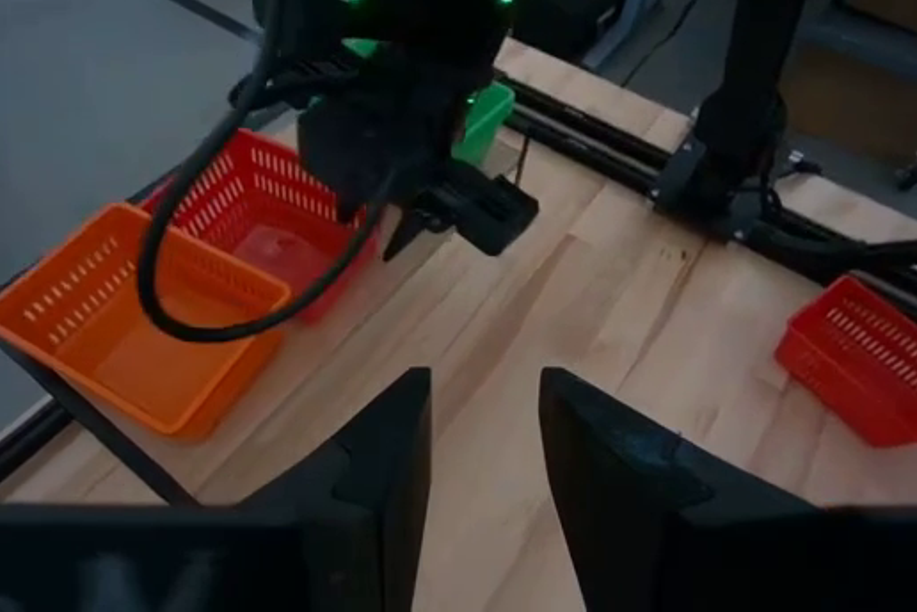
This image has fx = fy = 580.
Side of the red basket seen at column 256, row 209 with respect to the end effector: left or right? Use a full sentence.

From the hand's current position, the red basket seen at column 256, row 209 is to the left.

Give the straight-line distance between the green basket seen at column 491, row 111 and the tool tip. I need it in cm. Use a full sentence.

From the end effector fingertips to the green basket seen at column 491, row 111 it is 41 cm.

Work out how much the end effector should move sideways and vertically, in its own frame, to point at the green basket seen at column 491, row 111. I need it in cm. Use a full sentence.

In the gripper's own frame, pointing the fingers straight at the green basket seen at column 491, row 111 calls for a shift of 3 cm to the right and 4 cm up.

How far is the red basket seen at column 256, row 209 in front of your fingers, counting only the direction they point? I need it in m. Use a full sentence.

The approach-axis offset between the TCP and the red basket seen at column 256, row 209 is 0.40 m.

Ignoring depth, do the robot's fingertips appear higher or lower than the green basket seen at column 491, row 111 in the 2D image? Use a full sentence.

In the 2D image, the robot's fingertips appear lower than the green basket seen at column 491, row 111.

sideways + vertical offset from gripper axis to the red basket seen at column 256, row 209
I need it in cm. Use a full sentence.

To center the red basket seen at column 256, row 209 on the tool axis, the gripper moves 17 cm to the left and 4 cm down.

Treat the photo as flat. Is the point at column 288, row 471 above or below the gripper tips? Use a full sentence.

The point at column 288, row 471 appears below the gripper tips in the photo.

